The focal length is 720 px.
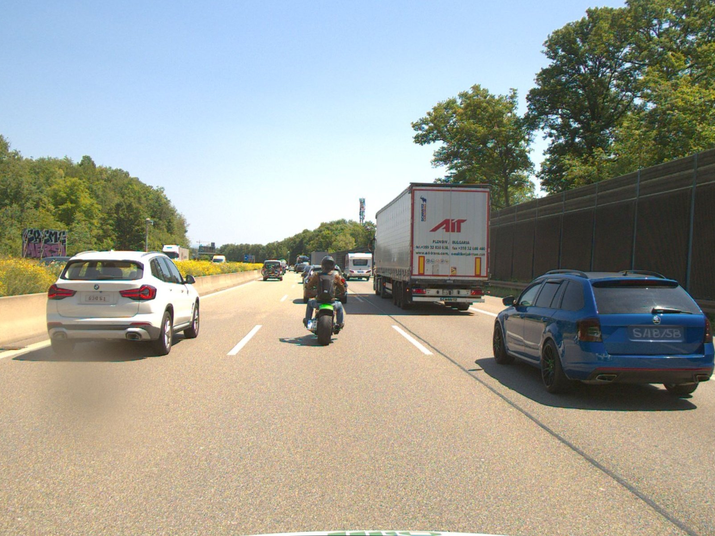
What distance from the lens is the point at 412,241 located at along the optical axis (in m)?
22.5

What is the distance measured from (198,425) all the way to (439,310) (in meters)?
19.4

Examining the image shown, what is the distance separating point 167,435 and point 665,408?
17.4ft

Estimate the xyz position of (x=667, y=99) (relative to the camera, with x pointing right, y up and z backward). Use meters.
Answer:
(21.09, 10.89, -49.33)

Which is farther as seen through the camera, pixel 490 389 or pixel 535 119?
pixel 535 119

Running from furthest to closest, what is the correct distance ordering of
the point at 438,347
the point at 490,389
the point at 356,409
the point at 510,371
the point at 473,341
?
the point at 473,341 > the point at 438,347 > the point at 510,371 > the point at 490,389 > the point at 356,409

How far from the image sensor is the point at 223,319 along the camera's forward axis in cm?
2022

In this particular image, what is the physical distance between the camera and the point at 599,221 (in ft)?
100

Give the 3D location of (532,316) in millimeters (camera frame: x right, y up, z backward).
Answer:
(2423, -641, -10007)

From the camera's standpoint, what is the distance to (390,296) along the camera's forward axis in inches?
1319

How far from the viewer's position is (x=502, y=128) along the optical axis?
7616 centimetres

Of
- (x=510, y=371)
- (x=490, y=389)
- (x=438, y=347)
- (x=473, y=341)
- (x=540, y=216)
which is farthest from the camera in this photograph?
(x=540, y=216)

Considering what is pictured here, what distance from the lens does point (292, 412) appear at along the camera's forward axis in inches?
295

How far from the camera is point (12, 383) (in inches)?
364

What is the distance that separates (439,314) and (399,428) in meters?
16.5

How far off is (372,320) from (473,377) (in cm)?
1010

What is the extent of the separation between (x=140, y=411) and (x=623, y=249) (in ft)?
79.2

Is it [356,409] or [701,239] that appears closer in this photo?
[356,409]

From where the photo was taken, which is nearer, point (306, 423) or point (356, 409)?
point (306, 423)

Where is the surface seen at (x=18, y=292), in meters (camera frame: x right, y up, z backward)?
(-7.13, -0.49, -15.06)

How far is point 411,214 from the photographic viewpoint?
2270cm

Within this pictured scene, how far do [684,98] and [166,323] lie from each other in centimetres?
4487

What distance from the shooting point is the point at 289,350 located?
1293cm
